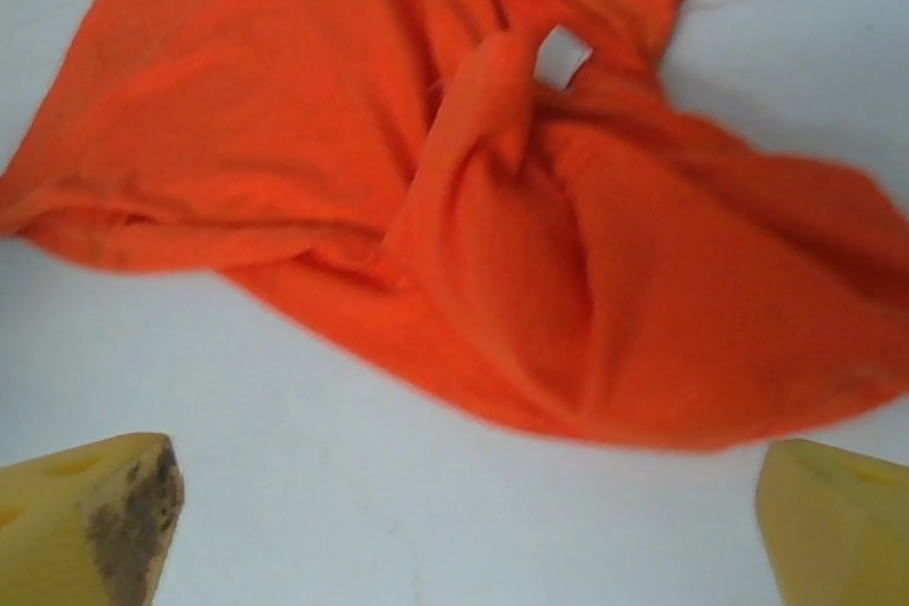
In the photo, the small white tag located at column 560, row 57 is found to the right of the gripper.
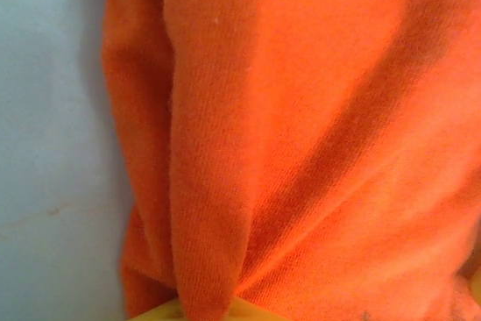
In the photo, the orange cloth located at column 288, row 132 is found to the right of the gripper.
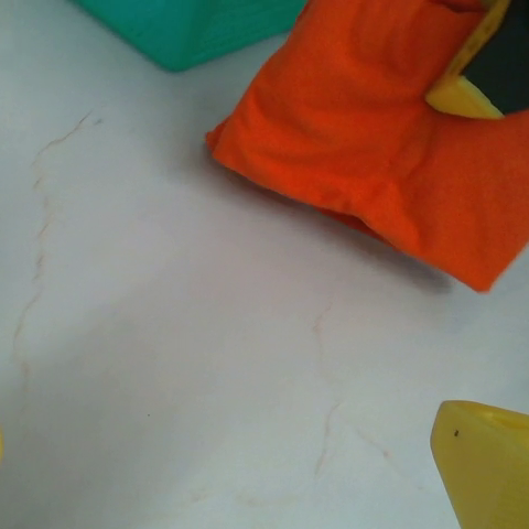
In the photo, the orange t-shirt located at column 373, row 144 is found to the right of the gripper.
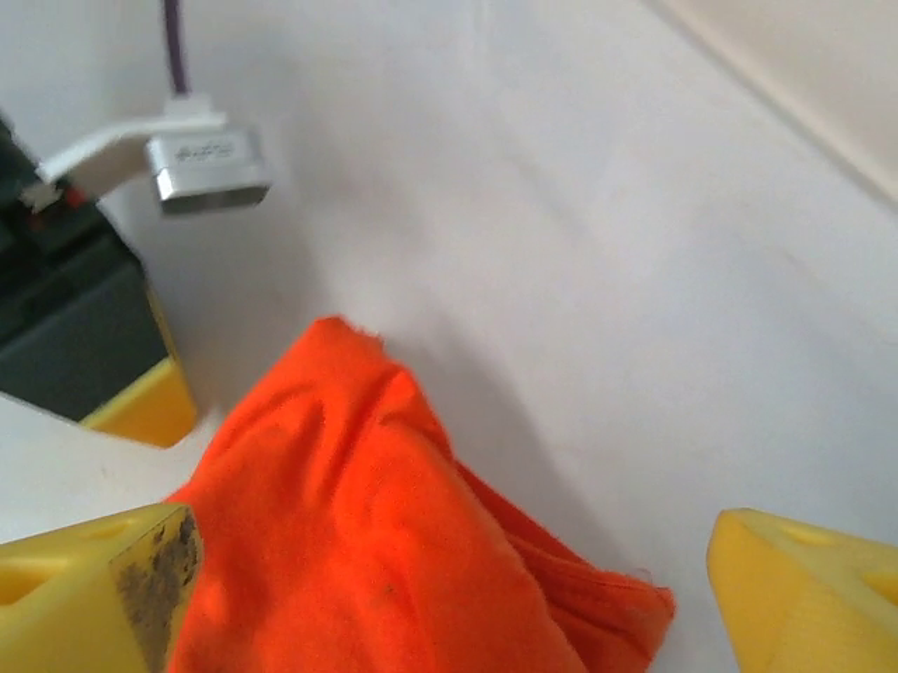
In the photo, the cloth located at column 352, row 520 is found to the left of the gripper.
